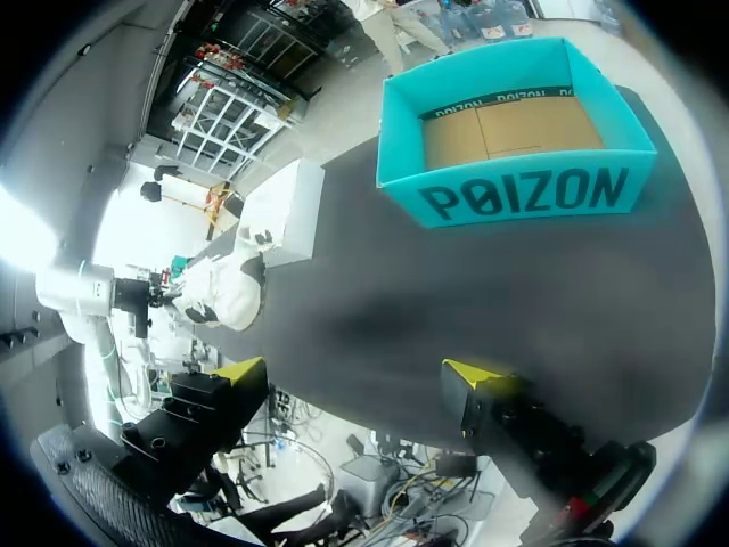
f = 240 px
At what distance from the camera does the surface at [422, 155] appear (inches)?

17.6 inches.

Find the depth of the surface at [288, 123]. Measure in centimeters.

287.8 centimeters.

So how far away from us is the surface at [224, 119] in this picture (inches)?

121.0 inches.

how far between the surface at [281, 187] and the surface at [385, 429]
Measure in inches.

28.6 inches.

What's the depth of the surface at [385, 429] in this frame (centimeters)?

39.6 centimeters.

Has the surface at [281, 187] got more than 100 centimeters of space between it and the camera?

No.

